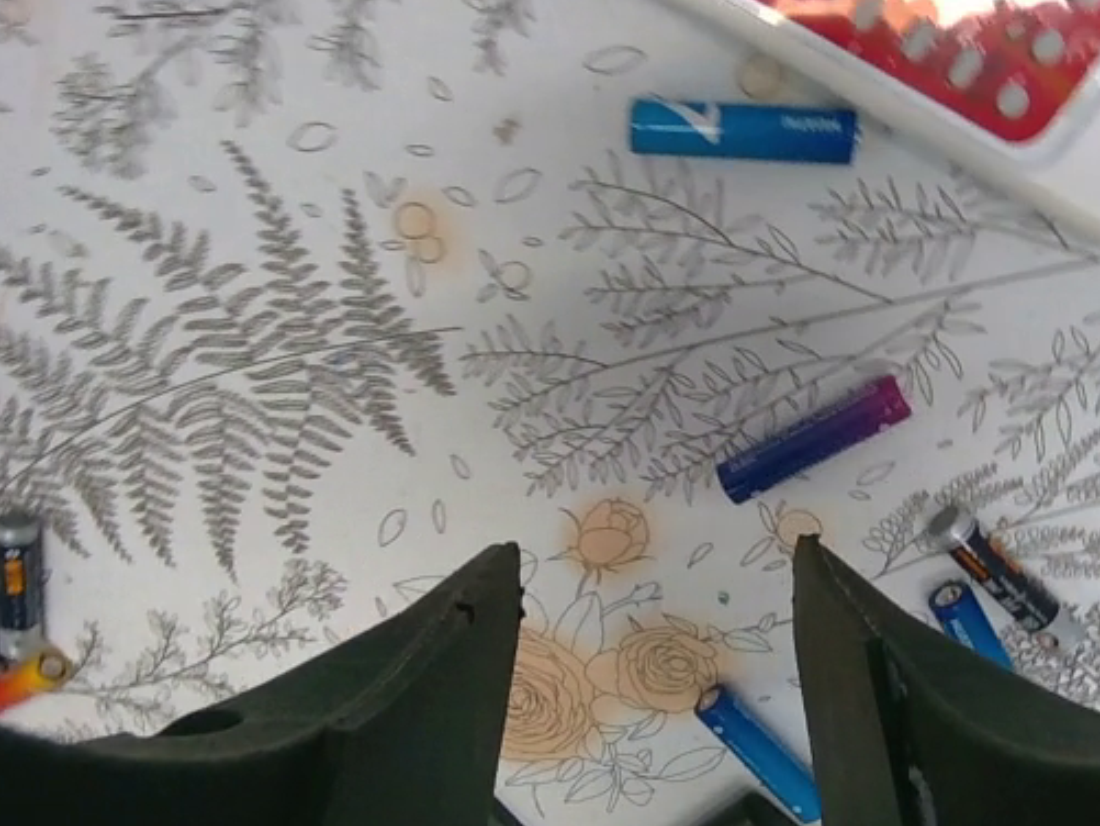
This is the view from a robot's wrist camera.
Whats the length of the purple-blue battery located at (666, 128)
Report lengths in cm.
Answer: 4.3cm
Tell me how far into the scene the purple-blue battery located at (666, 128) sits, measured from the camera. Report lengths in cm.
Answer: 16.2cm
